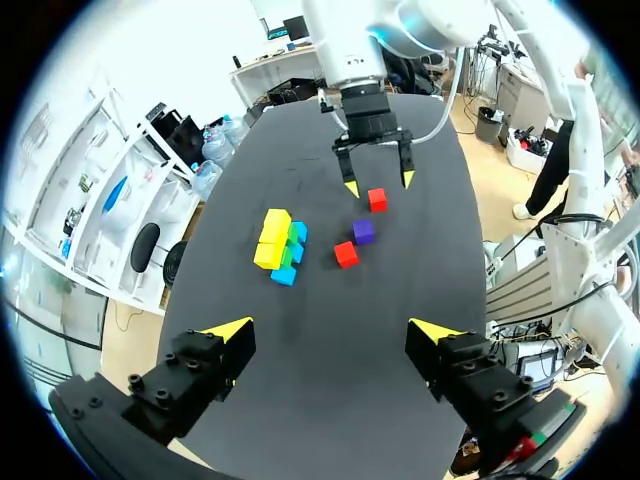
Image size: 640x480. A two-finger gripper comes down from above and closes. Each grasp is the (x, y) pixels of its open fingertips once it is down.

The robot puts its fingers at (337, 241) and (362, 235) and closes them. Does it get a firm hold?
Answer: No

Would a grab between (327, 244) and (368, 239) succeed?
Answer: No

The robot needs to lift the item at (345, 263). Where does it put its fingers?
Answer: [[333, 261], [362, 252]]

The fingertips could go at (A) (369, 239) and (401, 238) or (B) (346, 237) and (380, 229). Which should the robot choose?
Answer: B

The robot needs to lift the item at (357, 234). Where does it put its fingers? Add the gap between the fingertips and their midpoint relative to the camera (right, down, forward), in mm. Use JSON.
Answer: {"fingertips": [[350, 237], [378, 232]], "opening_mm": 51, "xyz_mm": [61, -17, 367]}

